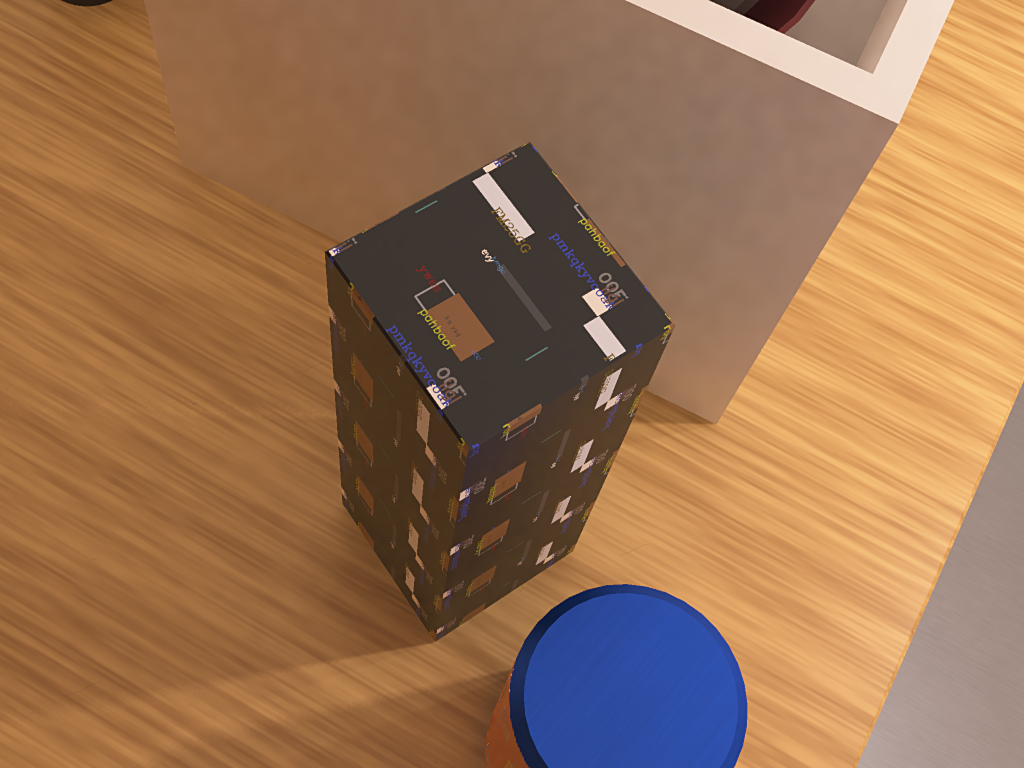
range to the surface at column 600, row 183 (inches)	18
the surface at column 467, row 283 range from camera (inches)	14
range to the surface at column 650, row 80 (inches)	16
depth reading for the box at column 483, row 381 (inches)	14
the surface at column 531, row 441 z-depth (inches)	14
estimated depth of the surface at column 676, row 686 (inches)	16
